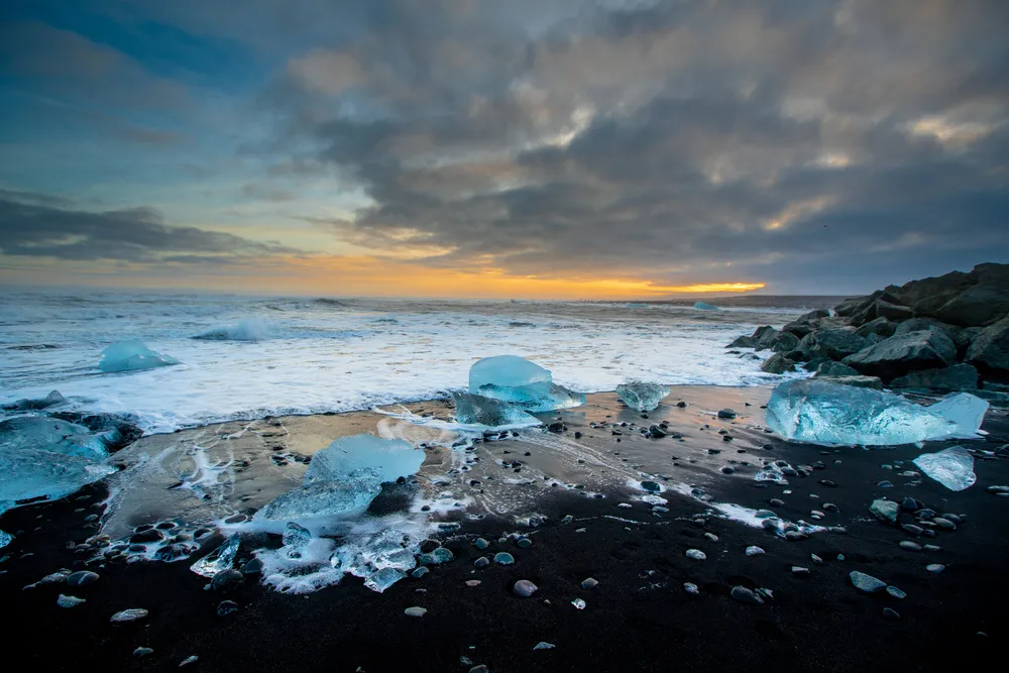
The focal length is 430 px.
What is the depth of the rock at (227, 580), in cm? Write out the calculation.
Edges: (209, 586), (245, 576)
Physical size ≈ 19.5 cm
Size in pixels = √((245 − 209)² + (586 − 576)²) = 37 px
Depth = focal length × physical size ÷ size in pixels = 430 × 19.5 ÷ 37 = 226.6 cm
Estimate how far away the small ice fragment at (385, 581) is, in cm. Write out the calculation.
Edges: (369, 588), (399, 569)
Physical size ≈ 19.3 cm
Size in pixels = √((399 − 369)² + (588 − 569)²) = 36 px
Depth = focal length × physical size ÷ size in pixels = 430 × 19.3 ÷ 36 = 230.5 cm
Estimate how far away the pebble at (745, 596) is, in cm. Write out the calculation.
Edges: (730, 592), (764, 600)
Physical size ≈ 17.9 cm
Size in pixels = √((764 − 730)² + (600 − 592)²) = 35 px
Depth = focal length × physical size ÷ size in pixels = 430 × 17.9 ÷ 35 = 219.9 cm
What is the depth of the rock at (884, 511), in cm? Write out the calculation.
Edges: (869, 506), (898, 515)
Physical size ≈ 21.8 cm
Size in pixels = √((898 − 869)² + (515 − 506)²) = 30 px
Depth = focal length × physical size ÷ size in pixels = 430 × 21.8 ÷ 30 = 312.5 cm
